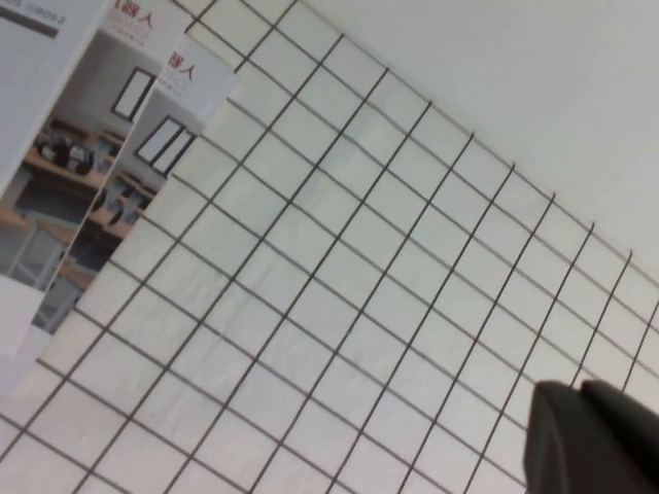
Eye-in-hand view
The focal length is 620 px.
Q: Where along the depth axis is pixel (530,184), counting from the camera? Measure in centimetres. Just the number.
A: 56.5
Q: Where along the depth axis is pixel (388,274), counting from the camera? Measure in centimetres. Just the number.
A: 49.9
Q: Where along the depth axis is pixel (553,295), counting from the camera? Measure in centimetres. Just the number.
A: 54.9
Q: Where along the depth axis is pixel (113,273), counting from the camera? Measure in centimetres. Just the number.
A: 42.6
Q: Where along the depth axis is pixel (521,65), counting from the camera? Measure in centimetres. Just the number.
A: 47.8
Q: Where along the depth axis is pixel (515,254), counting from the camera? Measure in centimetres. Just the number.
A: 54.4
